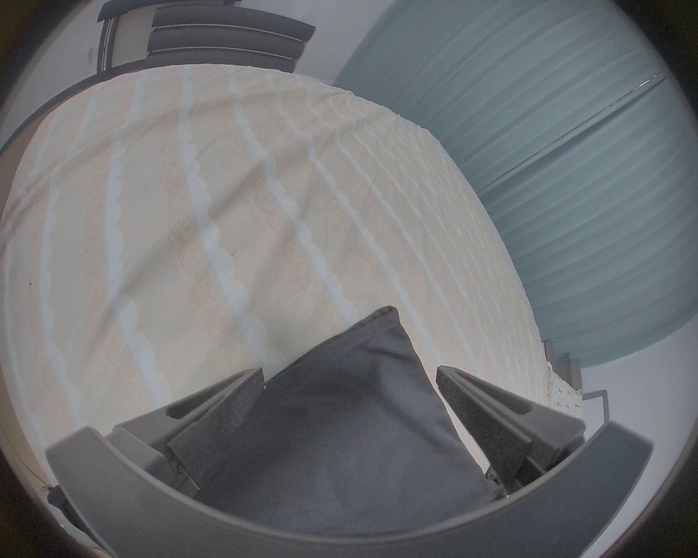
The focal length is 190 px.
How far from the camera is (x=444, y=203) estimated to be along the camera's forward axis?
1.416ft

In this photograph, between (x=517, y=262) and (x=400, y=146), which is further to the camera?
(x=517, y=262)

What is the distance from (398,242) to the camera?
9.87 inches

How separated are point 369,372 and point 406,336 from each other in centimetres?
6.5

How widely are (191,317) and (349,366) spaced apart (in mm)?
123

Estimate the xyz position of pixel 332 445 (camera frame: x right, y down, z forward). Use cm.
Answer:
(-1.2, 12.5, 11.3)

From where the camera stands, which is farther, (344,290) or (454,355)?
(454,355)

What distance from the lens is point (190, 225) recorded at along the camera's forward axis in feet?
0.382

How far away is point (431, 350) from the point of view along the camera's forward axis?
21.4 centimetres

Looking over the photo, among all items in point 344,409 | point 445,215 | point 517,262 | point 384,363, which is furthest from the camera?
point 517,262

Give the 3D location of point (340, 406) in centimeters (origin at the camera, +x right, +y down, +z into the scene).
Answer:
(-0.6, 9.6, 12.6)

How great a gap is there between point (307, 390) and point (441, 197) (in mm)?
508

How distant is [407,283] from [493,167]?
4.246ft

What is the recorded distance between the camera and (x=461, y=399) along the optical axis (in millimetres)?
65

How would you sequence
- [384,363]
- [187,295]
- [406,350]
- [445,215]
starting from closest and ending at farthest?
1. [187,295]
2. [384,363]
3. [406,350]
4. [445,215]

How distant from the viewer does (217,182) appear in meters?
0.139

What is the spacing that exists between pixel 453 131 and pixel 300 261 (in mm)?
1491

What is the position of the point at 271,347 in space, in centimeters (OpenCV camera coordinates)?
(-5.5, 4.9, 12.5)

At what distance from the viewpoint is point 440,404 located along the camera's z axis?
0.588 feet

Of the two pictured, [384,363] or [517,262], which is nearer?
[384,363]

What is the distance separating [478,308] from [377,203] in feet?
0.949

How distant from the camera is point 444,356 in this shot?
0.224 metres

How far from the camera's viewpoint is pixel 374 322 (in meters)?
0.178
